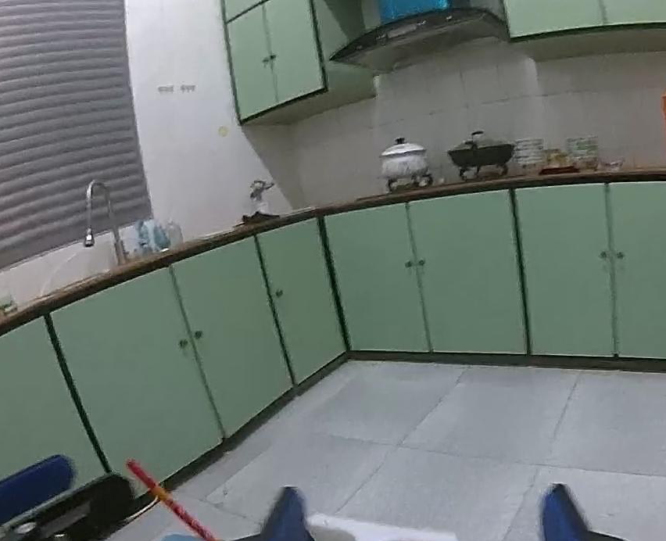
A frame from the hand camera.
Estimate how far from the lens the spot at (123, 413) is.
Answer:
144.3 centimeters
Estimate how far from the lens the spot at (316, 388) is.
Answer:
218.1 centimeters
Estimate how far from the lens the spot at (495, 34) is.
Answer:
203.9 centimeters
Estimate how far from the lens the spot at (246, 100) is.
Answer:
259.2 centimeters
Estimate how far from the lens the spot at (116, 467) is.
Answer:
138.7 centimeters
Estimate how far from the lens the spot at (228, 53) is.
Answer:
260.5 centimeters
